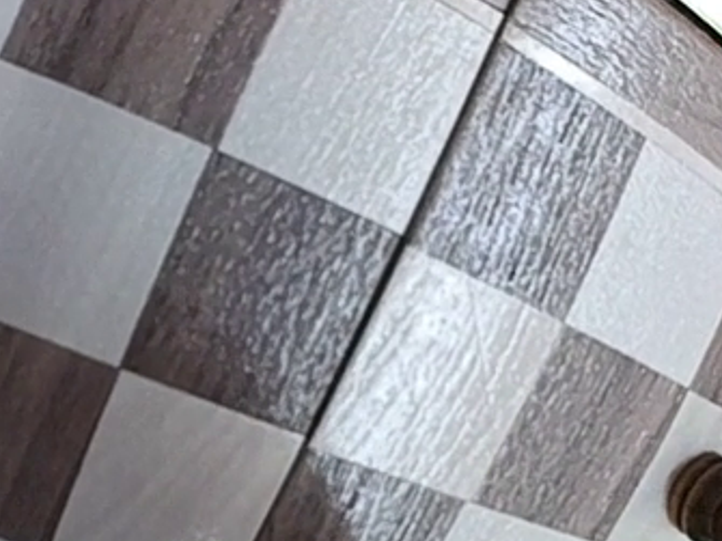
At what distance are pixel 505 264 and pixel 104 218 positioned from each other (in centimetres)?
5.4

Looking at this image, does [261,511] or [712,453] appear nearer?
[261,511]

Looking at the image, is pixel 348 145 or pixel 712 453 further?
pixel 712 453

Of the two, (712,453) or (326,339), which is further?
(712,453)

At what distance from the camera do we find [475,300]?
0.103 m

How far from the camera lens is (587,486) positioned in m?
0.115

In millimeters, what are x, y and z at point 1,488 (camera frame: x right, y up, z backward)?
(-48, -29, -89)

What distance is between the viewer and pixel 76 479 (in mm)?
92

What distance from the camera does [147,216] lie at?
88mm

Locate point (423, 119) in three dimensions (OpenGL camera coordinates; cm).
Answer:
(0.8, 2.0, -9.6)

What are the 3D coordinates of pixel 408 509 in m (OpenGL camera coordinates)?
(0.007, -0.035, -0.106)

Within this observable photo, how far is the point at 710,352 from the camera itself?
11.7cm

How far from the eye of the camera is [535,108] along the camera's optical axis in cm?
10.0

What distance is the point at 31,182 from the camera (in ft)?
0.273

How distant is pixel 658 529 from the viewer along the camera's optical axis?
122 millimetres

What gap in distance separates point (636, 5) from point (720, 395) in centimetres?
6.7

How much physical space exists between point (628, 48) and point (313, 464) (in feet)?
0.249

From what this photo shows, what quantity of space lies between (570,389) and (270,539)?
5.0 cm

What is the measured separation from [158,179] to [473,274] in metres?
0.044

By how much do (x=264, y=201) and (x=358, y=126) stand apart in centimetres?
1.6

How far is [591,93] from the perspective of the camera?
0.102 metres
